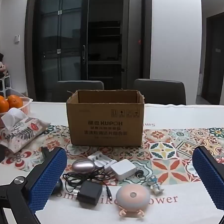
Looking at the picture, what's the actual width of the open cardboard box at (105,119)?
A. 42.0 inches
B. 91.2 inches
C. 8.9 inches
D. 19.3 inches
C
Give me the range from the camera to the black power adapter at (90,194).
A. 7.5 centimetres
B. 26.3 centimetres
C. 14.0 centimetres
B
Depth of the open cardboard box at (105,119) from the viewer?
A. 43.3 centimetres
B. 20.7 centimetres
A
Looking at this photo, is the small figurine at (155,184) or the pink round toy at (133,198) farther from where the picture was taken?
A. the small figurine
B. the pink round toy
A
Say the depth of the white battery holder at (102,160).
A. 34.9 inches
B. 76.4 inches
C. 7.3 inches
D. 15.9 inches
D
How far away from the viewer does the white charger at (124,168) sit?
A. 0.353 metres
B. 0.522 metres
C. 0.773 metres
A
